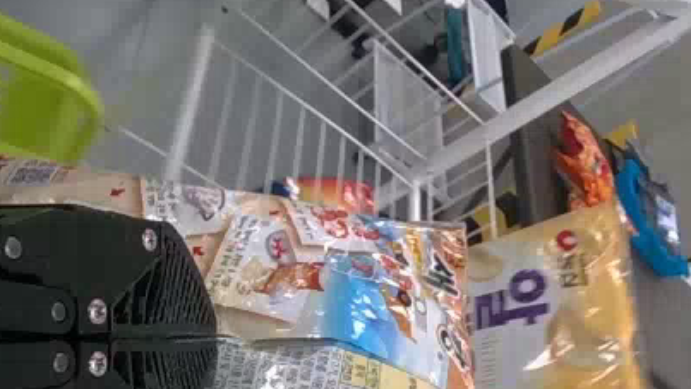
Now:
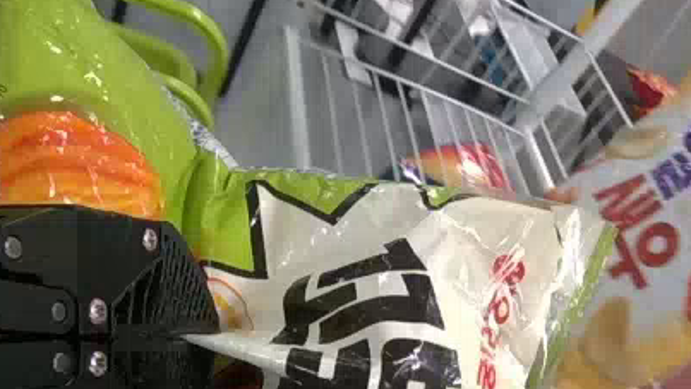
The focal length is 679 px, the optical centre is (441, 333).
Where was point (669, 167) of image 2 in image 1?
[490, 301]
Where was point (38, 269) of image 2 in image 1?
on the gripper
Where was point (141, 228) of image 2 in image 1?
on the gripper
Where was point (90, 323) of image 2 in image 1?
on the gripper
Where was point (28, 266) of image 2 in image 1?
on the gripper
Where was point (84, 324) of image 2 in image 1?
on the gripper
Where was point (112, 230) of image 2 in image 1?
on the gripper
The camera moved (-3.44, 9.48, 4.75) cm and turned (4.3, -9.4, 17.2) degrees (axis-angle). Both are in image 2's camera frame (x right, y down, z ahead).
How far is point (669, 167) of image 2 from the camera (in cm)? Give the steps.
In image 1: (490, 301)
Lens distortion: small
With the camera's turn undone = (490, 301) rotated by (-4.3, 9.4, -17.2) degrees = (598, 321)
Parallax in y = 321 − 167 = 154 px
Pixels from centre = 321 − 333 = -12 px
Depth = (focal length × move down − pixels from centre × move ahead) ÷ parallax = (679 × 9.48 − (-12) × 4.75) ÷ 154 = (6436.92 − (-57)) ÷ 154 = 6493.92 ÷ 154 = 42.2 cm
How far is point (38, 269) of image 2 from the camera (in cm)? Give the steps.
In image 1: it moves with the camera, so can't triangulate
Estimated depth ≈ 11.1 cm
